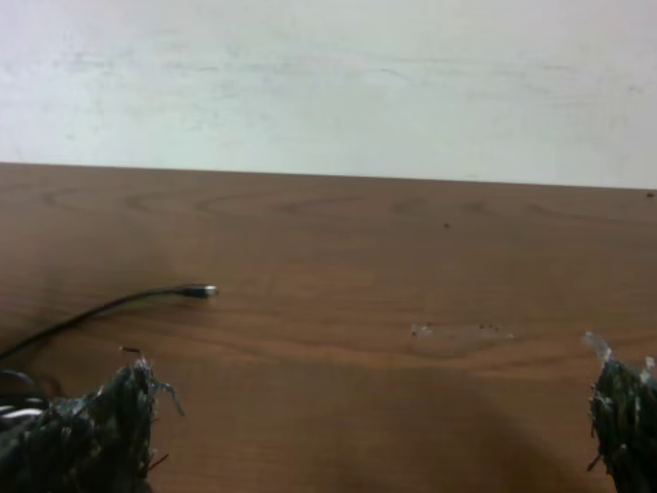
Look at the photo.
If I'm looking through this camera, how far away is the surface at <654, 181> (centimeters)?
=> Maybe 54.4 cm.
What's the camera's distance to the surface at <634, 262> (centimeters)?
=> The surface at <634, 262> sits about 41.3 cm away.
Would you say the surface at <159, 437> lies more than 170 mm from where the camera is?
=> Yes.
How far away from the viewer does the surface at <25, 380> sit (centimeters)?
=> Estimated at 31.6 cm.
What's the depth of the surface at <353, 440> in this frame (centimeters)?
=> It's 26.6 cm away.
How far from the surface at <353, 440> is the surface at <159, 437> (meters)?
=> Estimated: 0.117 m.
